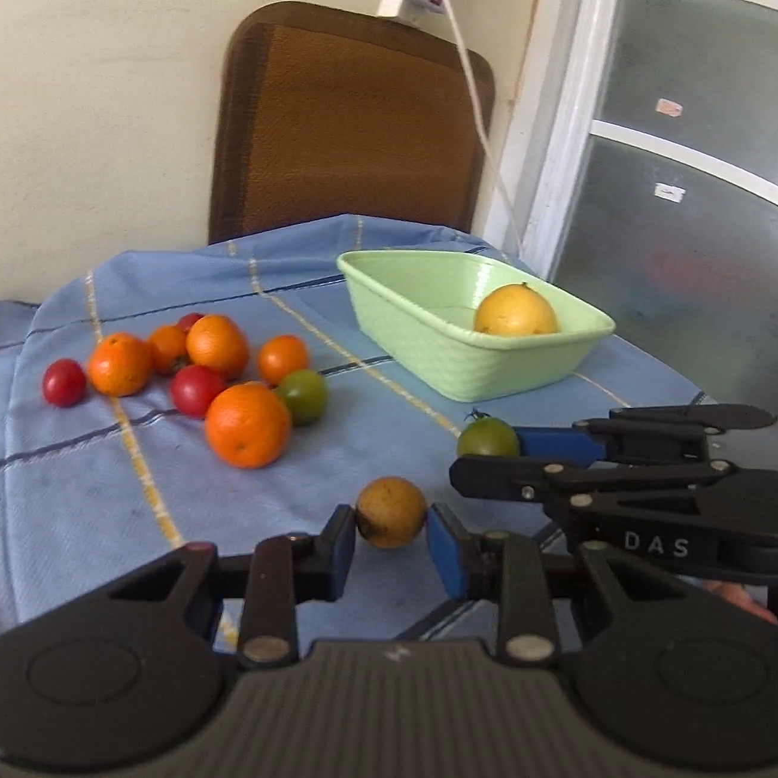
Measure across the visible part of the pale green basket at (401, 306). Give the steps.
Real span ≈ 18.3 cm
Opposite edges: (337, 262), (568, 374)
Apparent span = √((568 - 337)² + (374 - 262)²) = 257 px
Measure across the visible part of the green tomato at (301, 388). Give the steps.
Real span ≈ 2.6 cm
Opposite edges: (292, 372), (318, 418)
Apparent span = √((318 - 292)² + (418 - 372)²) = 53 px
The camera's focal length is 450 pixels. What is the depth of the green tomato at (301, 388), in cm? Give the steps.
Depth = focal length × real span / apparent span = 450 × 2.6 / 53 = 22.1 cm
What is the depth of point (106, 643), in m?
0.052
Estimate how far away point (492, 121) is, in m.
0.531
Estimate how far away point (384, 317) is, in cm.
28.7
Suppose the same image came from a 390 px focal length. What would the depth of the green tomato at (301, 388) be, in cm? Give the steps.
Depth = focal length × real span / apparent span = 390 × 2.6 / 53 = 19.1 cm
